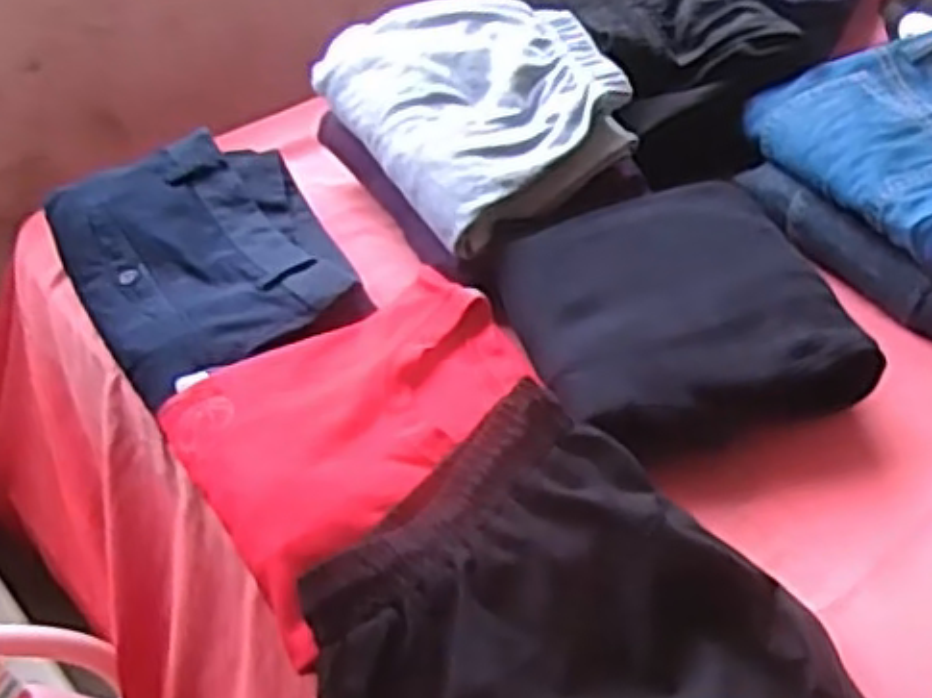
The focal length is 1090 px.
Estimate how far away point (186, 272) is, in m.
0.776
